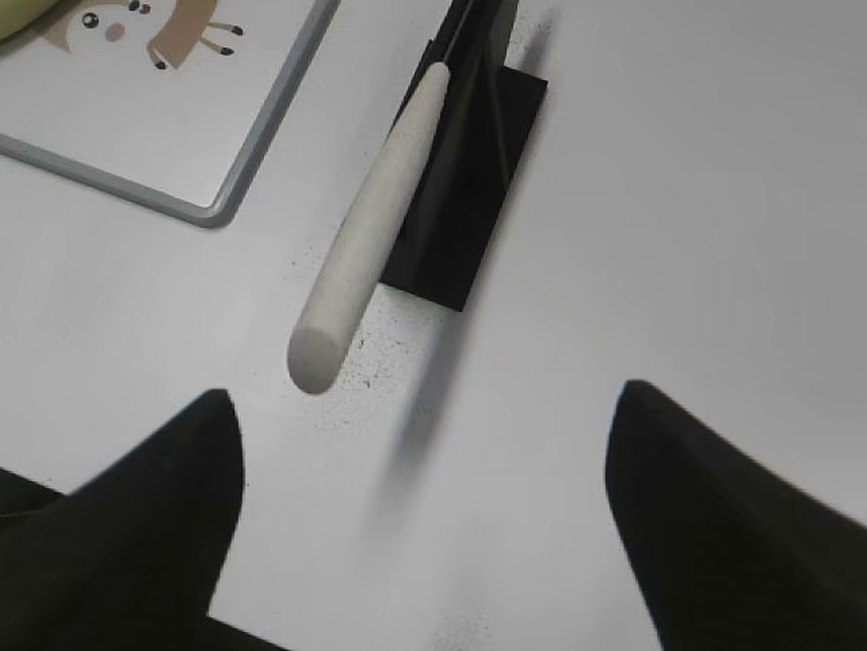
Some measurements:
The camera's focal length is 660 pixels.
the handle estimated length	13 cm.
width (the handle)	2 cm.
